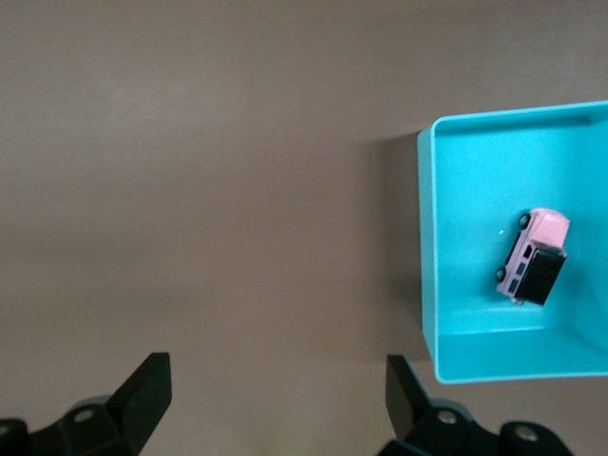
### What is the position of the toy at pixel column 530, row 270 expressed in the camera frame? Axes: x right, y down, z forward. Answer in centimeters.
(27.5, 5.0, 44.8)

